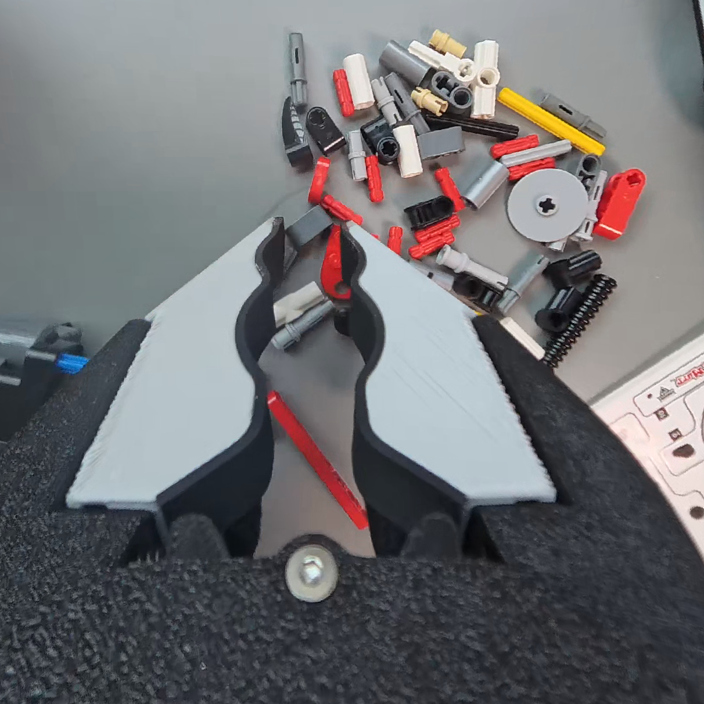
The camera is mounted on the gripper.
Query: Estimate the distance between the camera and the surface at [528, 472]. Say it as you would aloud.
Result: seven centimetres
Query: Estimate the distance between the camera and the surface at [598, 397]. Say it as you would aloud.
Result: seventeen centimetres
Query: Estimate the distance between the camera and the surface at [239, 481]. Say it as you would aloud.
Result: seven centimetres
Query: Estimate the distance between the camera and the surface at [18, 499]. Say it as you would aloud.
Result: six centimetres
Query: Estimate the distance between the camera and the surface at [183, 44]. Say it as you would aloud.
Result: fourteen centimetres
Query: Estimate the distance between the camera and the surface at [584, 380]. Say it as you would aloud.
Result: seventeen centimetres
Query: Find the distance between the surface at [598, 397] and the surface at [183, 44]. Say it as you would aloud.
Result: nineteen centimetres
